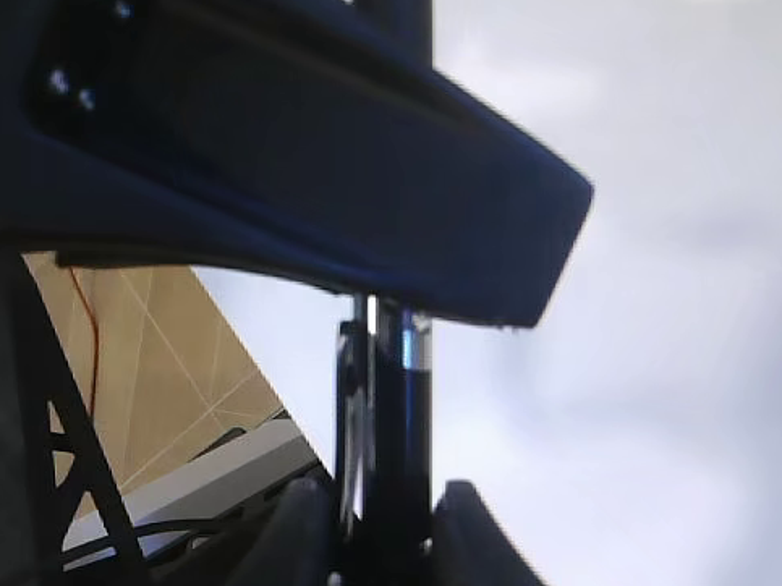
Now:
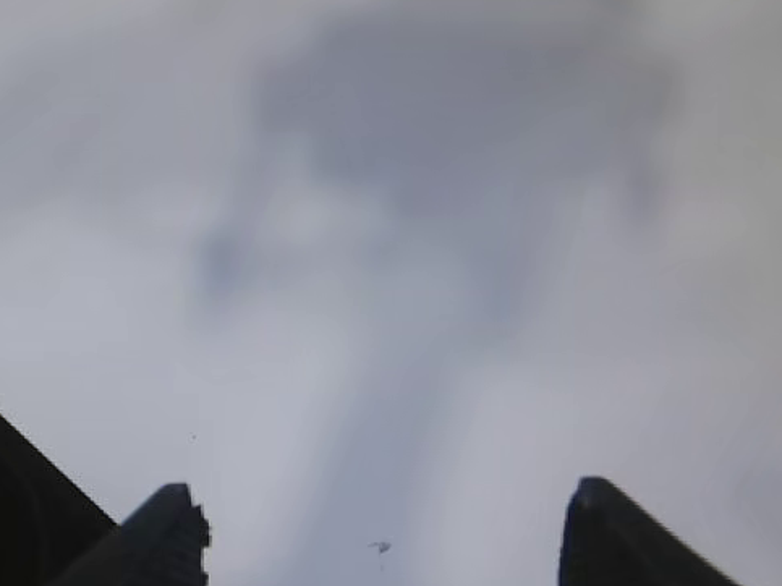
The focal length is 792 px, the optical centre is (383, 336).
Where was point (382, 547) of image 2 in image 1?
out of view
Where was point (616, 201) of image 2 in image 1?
out of view
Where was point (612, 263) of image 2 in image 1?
out of view
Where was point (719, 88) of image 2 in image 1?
out of view
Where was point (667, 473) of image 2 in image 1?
out of view
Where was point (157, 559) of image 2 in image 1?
on the gripper
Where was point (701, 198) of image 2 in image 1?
out of view
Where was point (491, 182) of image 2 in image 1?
out of view
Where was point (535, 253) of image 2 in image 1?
out of view
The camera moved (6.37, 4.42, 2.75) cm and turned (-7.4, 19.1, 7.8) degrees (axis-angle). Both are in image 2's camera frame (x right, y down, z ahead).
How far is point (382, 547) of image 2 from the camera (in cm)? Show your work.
Match in image 1: out of view, so can't triangulate
Estimated depth ≈ 34.1 cm
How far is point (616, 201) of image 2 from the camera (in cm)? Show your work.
Match in image 1: out of view, so can't triangulate
Estimated depth ≈ 33.0 cm
